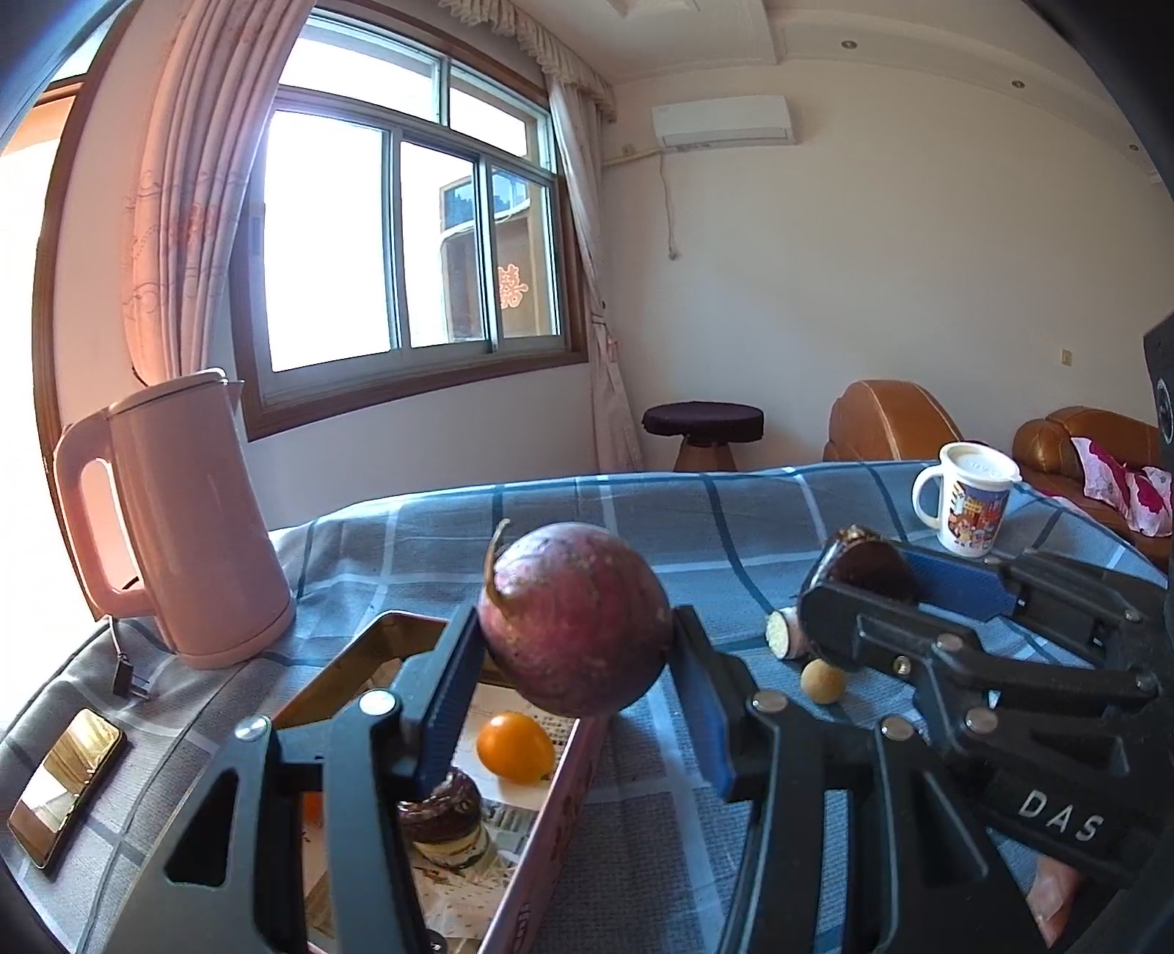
Q1. Would choosing the reddish-purple round fruit at (577, 621) be an error if the request was for whichever of the reddish-purple round fruit at (577, 621) and the kettle is further right in the image?
A1. no

Q2. To slide the reddish-purple round fruit at (577, 621) away from the kettle, which way should I push it, right or left, from the camera's view?
A2. right

Q3. Which of the reddish-purple round fruit at (577, 621) or the kettle could a straight wire from the camera reach only using the longer length?
A3. the kettle

